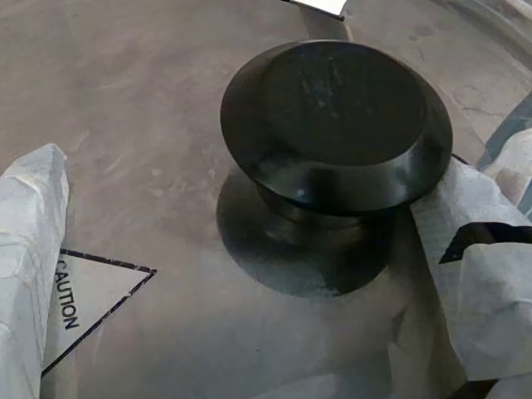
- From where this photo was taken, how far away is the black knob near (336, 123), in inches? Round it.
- Roughly 4 in.
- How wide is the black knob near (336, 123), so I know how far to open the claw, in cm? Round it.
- Just about 4 cm.
